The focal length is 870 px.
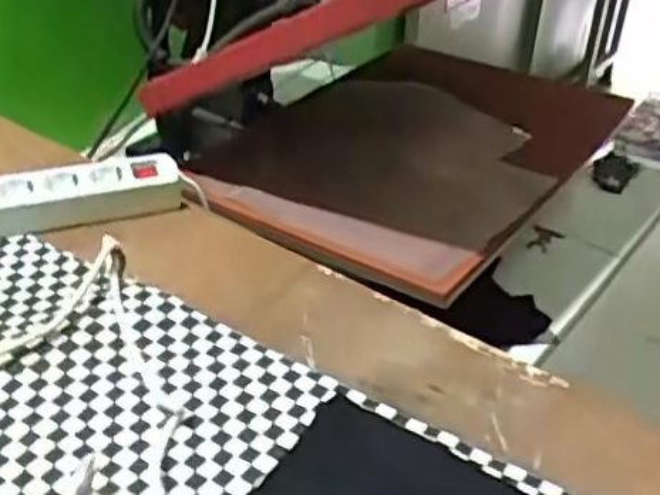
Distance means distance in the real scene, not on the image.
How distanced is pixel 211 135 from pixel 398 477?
1015 mm

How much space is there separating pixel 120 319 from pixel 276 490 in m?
0.23

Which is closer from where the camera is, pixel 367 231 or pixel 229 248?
pixel 229 248

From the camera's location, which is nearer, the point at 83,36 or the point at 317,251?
the point at 317,251

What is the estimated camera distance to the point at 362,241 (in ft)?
3.40

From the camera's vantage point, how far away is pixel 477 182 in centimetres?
123.0

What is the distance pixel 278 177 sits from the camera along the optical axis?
1.52m

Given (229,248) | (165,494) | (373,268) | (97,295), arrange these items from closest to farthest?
(165,494) → (97,295) → (229,248) → (373,268)

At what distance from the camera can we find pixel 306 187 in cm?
148.0

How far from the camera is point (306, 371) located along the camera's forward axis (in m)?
0.72

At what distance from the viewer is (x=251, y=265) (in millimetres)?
865

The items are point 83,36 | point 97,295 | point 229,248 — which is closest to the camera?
point 97,295

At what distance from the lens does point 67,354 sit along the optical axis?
0.72m

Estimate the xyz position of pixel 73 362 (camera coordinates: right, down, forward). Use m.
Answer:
(-0.213, 0.095, 0.719)

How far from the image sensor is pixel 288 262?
0.85 metres

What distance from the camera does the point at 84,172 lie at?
2.988ft

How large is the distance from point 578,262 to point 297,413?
0.81 meters

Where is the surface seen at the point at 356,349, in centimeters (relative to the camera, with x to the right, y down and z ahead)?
(2.2, 8.6, 73.3)

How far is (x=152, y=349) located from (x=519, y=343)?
55.7cm

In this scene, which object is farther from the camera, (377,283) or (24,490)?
(377,283)

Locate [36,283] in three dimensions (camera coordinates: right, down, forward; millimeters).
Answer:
(-276, 34, 812)

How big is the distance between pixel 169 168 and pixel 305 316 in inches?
10.22

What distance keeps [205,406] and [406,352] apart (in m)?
0.17
